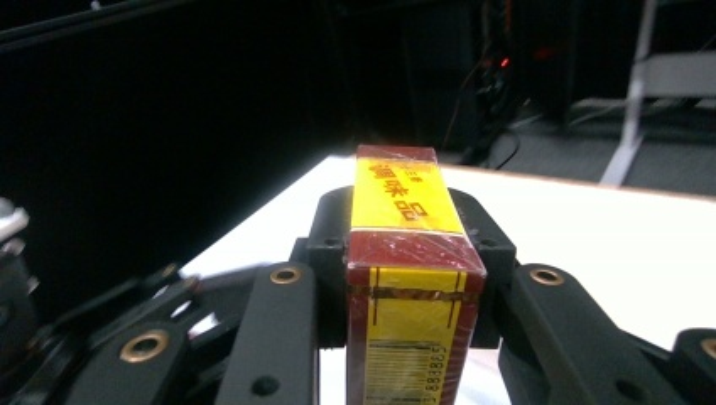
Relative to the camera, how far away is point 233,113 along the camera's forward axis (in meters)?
1.164

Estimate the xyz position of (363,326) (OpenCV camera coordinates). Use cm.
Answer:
(0.1, 2.5, 7.4)

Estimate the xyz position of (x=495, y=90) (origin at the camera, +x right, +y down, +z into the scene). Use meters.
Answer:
(0.703, -0.569, 1.862)

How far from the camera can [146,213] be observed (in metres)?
0.983

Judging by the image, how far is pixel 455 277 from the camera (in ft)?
0.221

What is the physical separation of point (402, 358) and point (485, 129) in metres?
1.885

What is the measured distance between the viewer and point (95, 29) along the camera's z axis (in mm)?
848

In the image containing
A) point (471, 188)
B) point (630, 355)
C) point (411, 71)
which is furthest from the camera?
point (411, 71)

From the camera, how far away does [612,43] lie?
4.756 feet

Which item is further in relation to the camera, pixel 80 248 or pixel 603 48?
pixel 603 48

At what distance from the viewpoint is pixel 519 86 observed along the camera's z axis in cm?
206.5

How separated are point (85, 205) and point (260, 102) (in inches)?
23.72

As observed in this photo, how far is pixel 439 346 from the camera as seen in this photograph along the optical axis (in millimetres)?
75

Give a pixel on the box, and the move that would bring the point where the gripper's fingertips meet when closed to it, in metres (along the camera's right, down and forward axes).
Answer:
[406, 279], offset (0.000, 0.008, -0.044)

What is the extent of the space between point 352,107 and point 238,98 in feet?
1.772

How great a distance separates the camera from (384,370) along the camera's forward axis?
7.9 cm

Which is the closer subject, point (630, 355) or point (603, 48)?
point (630, 355)

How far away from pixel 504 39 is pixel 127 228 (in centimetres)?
193.5
